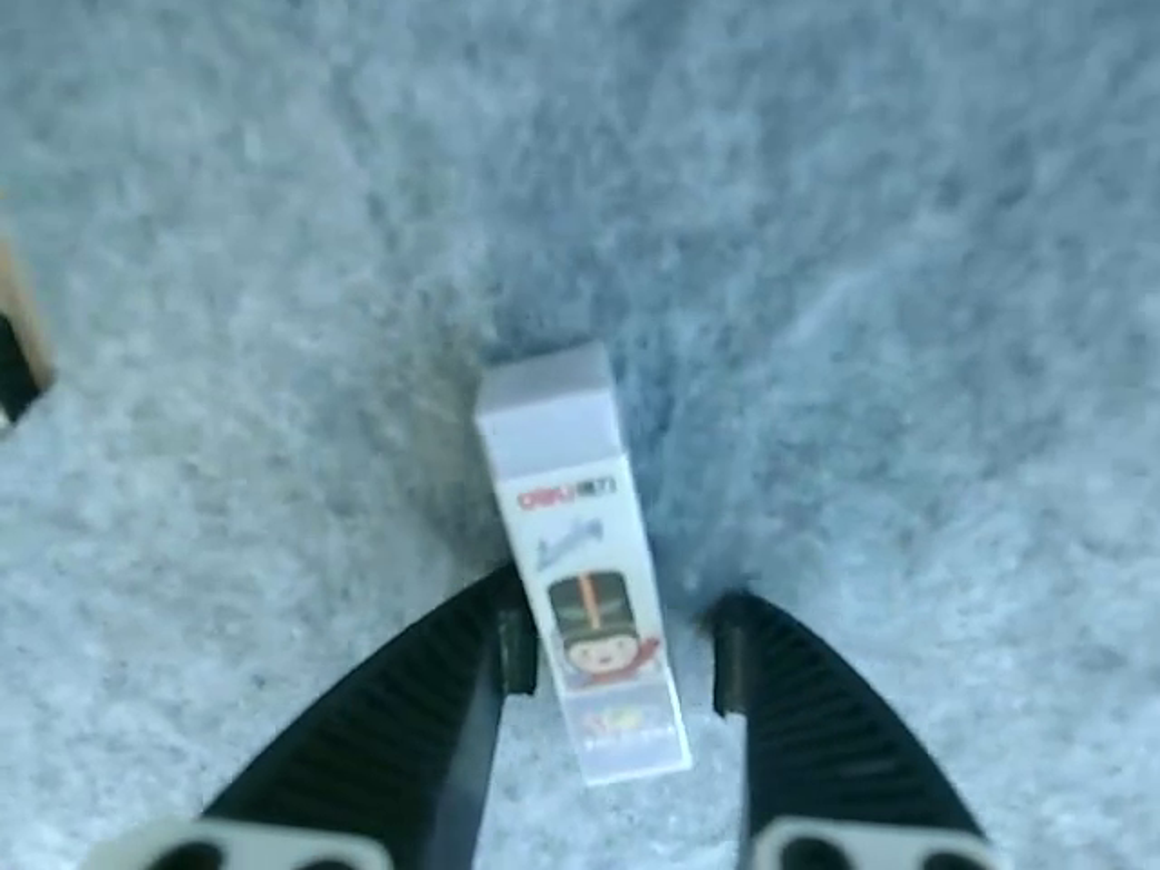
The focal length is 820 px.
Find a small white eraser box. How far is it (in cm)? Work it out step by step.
Location: (580, 564)
Endpoints: (522, 580), (649, 553)
Size in pixels = sqrt((649 - 522)**2 + (580 - 553)**2) = 130 px
True size ~ 1.7 cm
Distance from the camera = focal length * true size / size in pixels = 820 * 1.7 / 130 = 10.7 cm
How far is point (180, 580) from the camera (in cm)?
12.2
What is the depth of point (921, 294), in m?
0.099
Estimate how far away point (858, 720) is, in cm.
9.4
